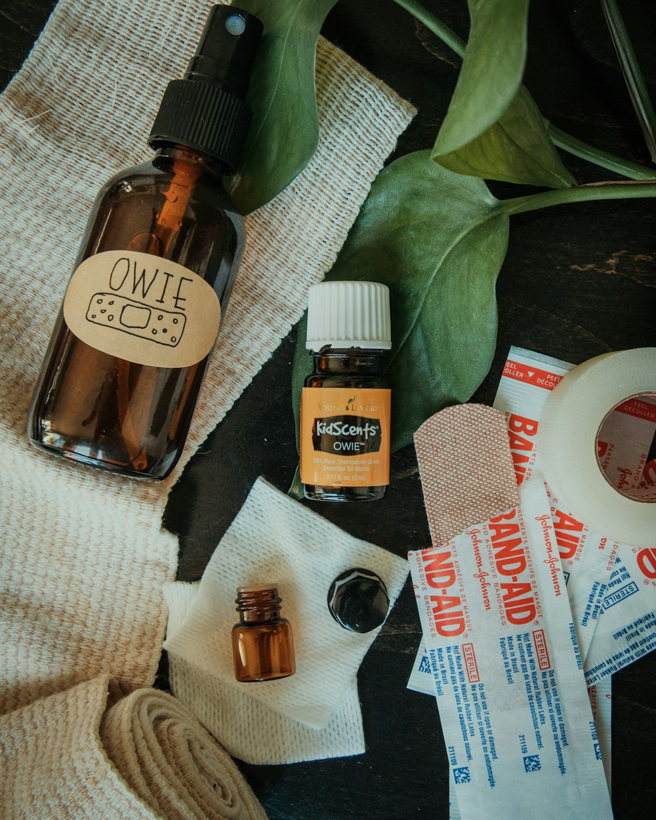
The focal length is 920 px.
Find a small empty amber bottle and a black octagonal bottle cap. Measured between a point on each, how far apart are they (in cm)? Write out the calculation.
Small empty amber bottle: pixel (262, 636), depth ≈ 24.8 cm
Black octagonal bottle cap: pixel (358, 599), depth ≈ 25.4 cm
Difference across the image ≈ 2.8 cm
Depth difference = 25.4 − 24.8 = 0.6 cm
Distance = √(difference across the image² + depth difference²) = √(2.8² + 0.6²) = 2.9 cm
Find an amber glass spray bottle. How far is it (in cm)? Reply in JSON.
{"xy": [153, 275], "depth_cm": 21.3}
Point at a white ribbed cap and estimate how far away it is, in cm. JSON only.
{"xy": [348, 315], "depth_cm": 22.8}
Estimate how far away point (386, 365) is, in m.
0.243
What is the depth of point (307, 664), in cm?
26.0
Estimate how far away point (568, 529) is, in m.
0.261
